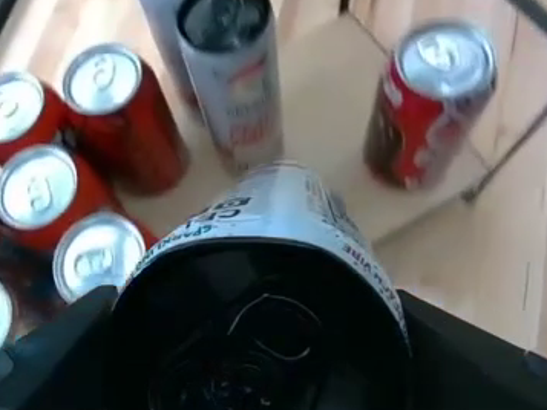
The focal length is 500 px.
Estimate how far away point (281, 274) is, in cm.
8.4
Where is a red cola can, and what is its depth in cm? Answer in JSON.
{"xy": [435, 89], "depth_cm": 27.7}
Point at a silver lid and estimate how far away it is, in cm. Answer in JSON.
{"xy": [98, 254], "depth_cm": 27.8}
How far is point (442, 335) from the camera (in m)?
0.08
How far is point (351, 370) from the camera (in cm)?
8.5
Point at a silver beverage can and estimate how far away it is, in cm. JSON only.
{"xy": [224, 20], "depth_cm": 27.9}
